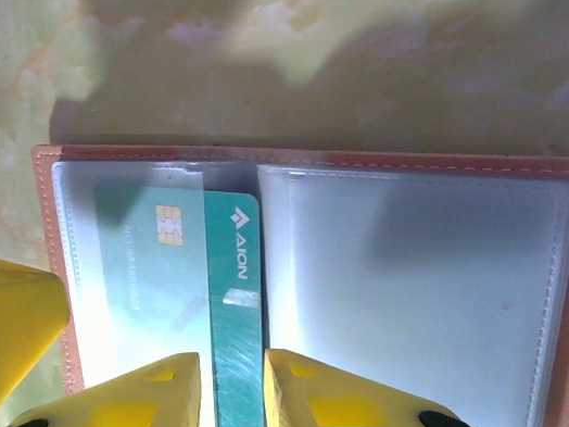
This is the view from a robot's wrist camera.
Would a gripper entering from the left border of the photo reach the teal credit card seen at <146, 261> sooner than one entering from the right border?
Yes
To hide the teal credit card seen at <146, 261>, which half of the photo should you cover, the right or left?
Left
